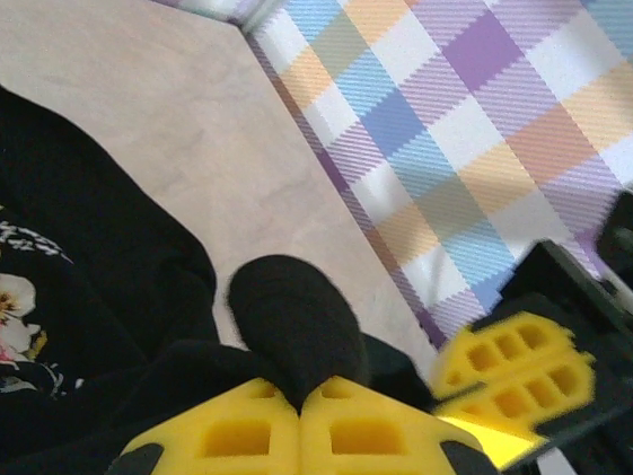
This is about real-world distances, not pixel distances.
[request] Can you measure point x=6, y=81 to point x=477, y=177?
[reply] ~64.0cm
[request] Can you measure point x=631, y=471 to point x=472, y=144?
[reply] ~58.8cm
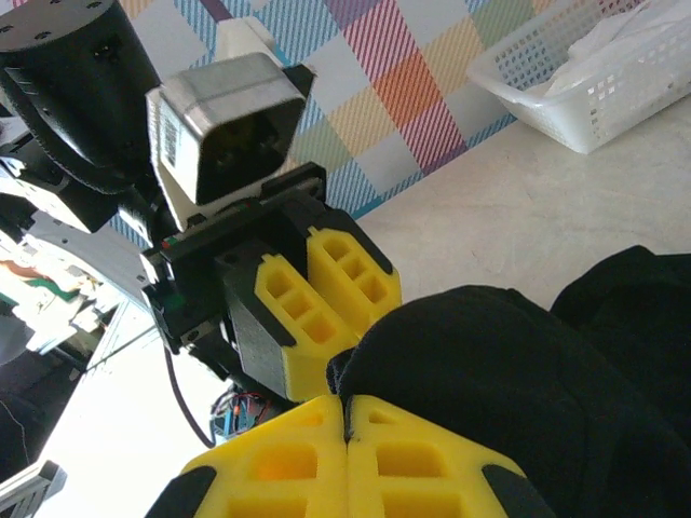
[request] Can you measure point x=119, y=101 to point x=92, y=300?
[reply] ~123.6cm
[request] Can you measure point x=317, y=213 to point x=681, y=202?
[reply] ~38.3cm
